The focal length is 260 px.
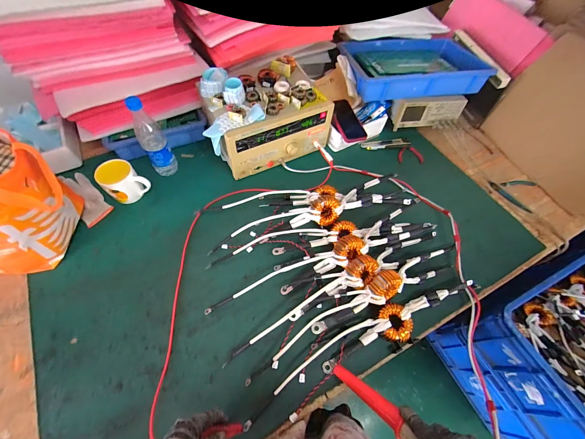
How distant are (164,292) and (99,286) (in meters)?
0.15

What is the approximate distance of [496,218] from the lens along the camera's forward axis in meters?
0.76

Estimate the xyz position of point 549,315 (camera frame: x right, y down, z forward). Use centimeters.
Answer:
(80.2, 30.1, 80.0)

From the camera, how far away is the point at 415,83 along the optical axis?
2.449 feet

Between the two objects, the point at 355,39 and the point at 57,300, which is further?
the point at 355,39

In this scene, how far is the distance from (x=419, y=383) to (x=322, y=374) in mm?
950

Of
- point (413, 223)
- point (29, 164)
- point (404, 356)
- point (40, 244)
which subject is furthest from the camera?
point (404, 356)

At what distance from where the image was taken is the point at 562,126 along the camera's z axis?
925 mm

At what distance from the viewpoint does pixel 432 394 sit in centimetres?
117.3

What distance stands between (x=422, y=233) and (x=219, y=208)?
0.54 metres

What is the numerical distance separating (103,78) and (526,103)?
59.29 inches

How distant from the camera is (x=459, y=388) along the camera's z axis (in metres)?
1.16

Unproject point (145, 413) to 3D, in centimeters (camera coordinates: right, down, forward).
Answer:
(-27.7, 36.5, 48.1)

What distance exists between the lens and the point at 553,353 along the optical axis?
76.8cm

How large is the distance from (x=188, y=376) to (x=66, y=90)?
77.4cm

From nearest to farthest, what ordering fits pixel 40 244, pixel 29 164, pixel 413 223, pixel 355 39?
pixel 29 164 → pixel 40 244 → pixel 413 223 → pixel 355 39

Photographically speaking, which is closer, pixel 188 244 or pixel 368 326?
pixel 368 326

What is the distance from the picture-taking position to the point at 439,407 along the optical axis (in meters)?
1.15

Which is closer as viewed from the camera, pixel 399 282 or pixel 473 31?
pixel 399 282

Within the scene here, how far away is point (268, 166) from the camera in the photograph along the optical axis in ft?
2.58

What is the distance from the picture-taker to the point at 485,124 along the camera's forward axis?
48.48 inches

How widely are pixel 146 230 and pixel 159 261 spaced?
0.10 metres

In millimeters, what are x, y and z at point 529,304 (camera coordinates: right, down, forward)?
(762, 275, 825)
